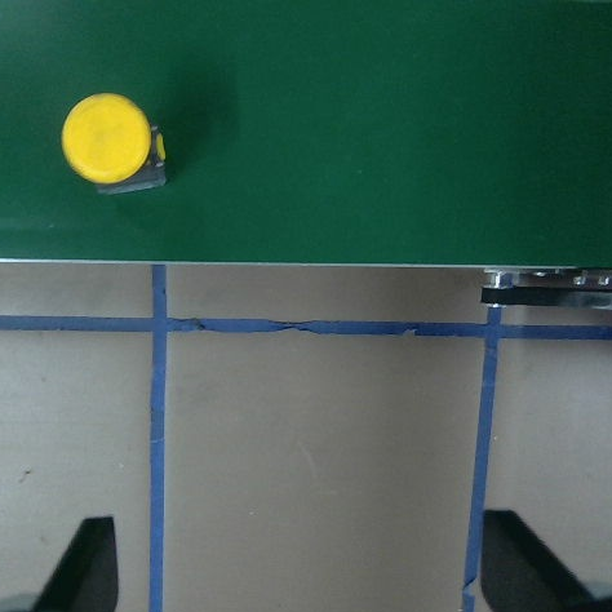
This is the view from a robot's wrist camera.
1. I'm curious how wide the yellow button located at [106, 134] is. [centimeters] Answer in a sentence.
Side to side, the width of the yellow button located at [106, 134] is about 4.0 cm.
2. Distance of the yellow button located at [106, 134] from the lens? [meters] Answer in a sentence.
The camera sees the yellow button located at [106, 134] at a depth of 0.272 m.
